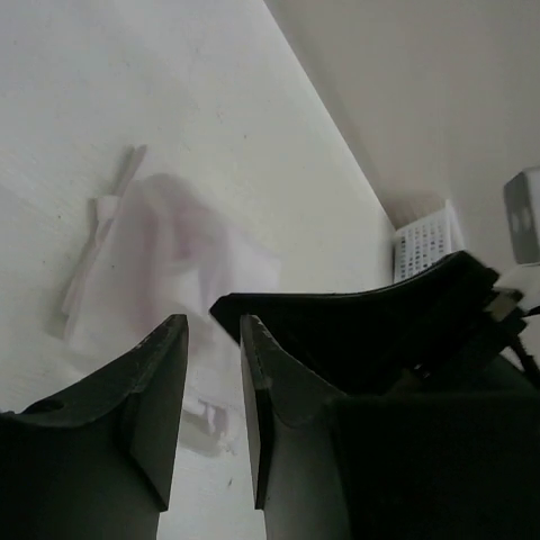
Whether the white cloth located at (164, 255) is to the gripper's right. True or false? False
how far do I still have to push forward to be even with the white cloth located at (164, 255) Still 0.138 metres.
